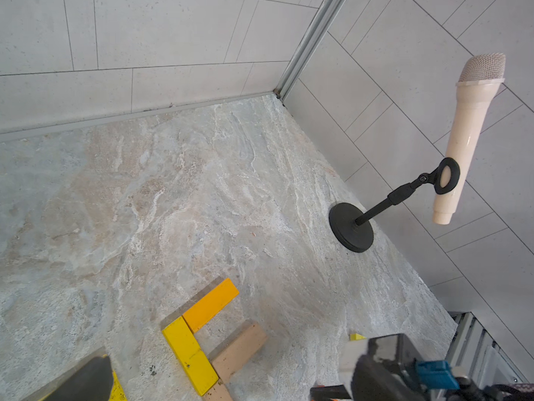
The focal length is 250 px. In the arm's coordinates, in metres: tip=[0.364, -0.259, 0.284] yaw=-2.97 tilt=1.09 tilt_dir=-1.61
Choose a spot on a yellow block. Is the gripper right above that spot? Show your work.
Yellow block: at (220, 296)
Spot straight below the gripper: (149, 388)
Error right in the picture ≈ 0.084 m
Error up in the picture ≈ 0.108 m
Picture right, in the arm's axes = (cos(yaw), sin(yaw)) = (cos(-2.97), sin(-2.97)) = (-0.985, -0.171)
Picture up, in the arm's axes = (-sin(yaw), cos(yaw)) = (0.171, -0.985)
Move = error right × picture right + error up × picture up = 0.084 × (-0.985, -0.171) + 0.108 × (0.171, -0.985) = (-0.064, -0.121) m
New position = tip + move = (0.364, -0.259) + (-0.064, -0.121) = (0.300, -0.380) m
Distance to move = √((-0.064)² + (-0.121)²) = 0.137 m
Lined up (within 0.02 m)? 0.137 ≥ 0.02, so no
